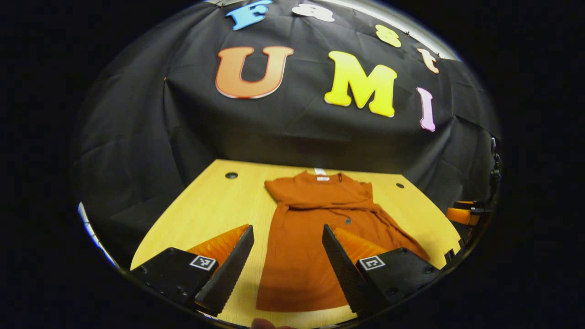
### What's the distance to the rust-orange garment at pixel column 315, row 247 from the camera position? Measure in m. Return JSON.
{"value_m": 0.285}

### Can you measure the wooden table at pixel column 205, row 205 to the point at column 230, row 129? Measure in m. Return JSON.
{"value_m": 0.366}

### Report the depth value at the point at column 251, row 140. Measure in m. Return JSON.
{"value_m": 0.594}

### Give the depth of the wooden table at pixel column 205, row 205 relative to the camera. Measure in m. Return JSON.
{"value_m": 0.374}

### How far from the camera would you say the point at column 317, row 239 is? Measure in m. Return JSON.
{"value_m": 0.308}

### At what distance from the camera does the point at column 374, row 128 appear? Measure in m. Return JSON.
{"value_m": 0.545}

